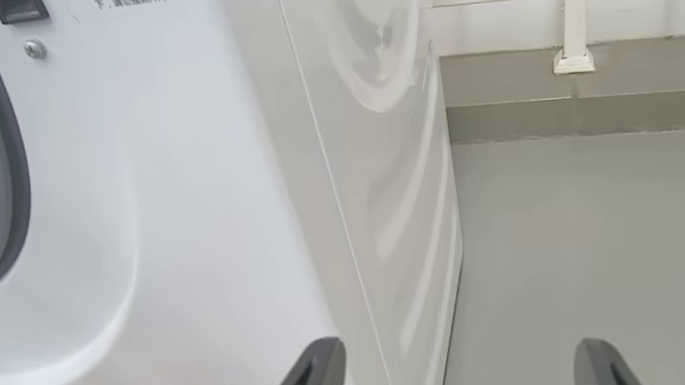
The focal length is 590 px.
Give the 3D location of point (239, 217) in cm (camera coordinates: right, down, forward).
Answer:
(-4.9, 1.3, 29.9)

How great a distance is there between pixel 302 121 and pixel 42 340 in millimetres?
258

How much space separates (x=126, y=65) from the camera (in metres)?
0.270

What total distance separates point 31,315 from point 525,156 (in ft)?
2.858

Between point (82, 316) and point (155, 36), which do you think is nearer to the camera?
point (155, 36)

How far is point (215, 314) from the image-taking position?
34.3cm

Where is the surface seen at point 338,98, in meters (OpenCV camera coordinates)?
(-0.002, -0.053, 0.362)

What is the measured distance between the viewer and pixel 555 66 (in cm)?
117.0

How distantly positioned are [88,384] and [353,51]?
0.285 metres

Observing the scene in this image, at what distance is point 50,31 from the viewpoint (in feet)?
0.965

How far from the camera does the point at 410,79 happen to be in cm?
56.6

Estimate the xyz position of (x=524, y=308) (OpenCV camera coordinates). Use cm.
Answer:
(23.6, 14.9, 73.0)

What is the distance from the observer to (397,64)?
1.710 ft

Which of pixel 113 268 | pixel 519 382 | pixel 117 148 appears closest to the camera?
pixel 117 148

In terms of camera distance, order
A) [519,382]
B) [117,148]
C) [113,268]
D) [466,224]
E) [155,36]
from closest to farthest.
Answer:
[155,36], [117,148], [113,268], [519,382], [466,224]

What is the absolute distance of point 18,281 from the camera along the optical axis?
0.400 m

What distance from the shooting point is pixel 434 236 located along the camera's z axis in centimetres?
64.1

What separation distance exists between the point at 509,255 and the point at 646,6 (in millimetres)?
756

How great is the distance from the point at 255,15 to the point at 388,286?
0.749 ft

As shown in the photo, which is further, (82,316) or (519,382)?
(519,382)

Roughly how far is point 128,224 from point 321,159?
0.105m

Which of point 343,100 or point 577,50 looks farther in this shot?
point 577,50

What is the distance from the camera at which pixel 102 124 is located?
0.311 meters
